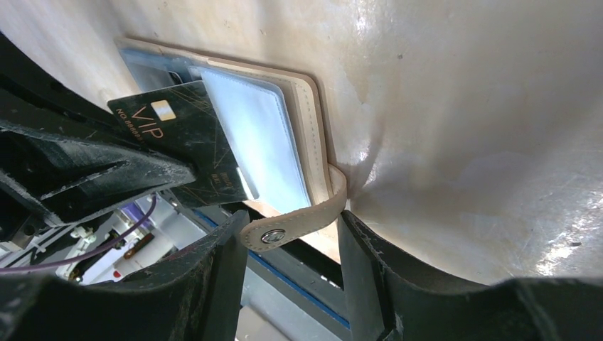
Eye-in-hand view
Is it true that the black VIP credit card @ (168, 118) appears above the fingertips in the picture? Yes.
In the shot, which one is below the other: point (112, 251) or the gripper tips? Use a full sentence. In the shot, point (112, 251) is below the gripper tips.
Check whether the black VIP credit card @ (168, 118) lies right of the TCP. no
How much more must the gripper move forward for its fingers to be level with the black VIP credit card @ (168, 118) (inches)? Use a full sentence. Measured along the approach axis, the fingertips are short of the black VIP credit card @ (168, 118) by 1.7 inches.
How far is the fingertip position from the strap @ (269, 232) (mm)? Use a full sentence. The strap @ (269, 232) sits 34 millimeters from the gripper's fingertips.
